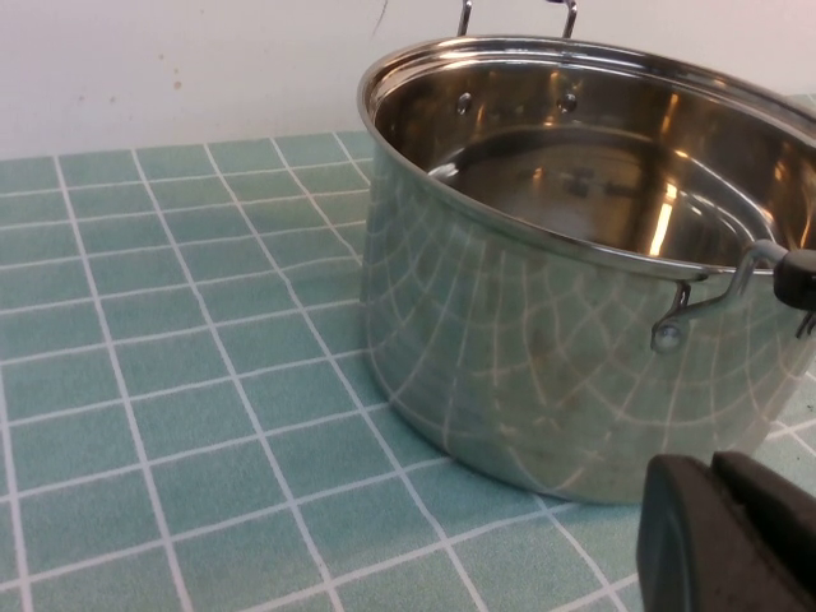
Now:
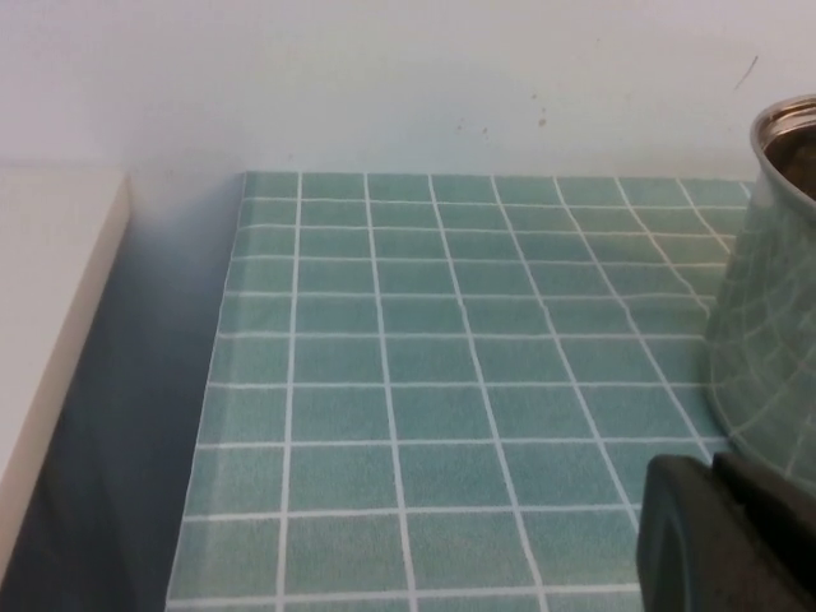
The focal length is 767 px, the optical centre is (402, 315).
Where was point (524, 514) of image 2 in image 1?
[177, 544]
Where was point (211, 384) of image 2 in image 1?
out of view
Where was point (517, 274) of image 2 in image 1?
[166, 261]
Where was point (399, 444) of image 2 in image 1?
[20, 497]
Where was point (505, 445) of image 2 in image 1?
[154, 467]
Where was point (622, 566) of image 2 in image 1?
[287, 573]
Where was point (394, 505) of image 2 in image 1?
[15, 576]
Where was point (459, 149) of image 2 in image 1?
[87, 123]
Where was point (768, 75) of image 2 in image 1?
[400, 20]
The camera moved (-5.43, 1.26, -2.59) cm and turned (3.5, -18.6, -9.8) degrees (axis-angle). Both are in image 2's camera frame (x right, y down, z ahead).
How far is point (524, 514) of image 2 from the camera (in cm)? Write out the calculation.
In image 1: (177, 544)
Lens distortion: small
Without the rotation = (177, 544) rotated by (-3.5, 18.6, 9.8) degrees = (391, 564)
Disparity in x = 391 − 524 = -133 px
Pixels from centre = 391 − 402 = -11 px
Depth = (focal length × move right − pixels from centre × move ahead) ÷ disparity = (767 × (-5.43) − (-11) × (-2.59)) ÷ (-133) = (-4164.81 − 28.49) ÷ (-133) = -4193.3 ÷ (-133) = 31.5 cm
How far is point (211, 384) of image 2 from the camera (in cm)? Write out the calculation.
In image 1: out of view, so can't triangulate
Estimated depth ≈ 37.4 cm
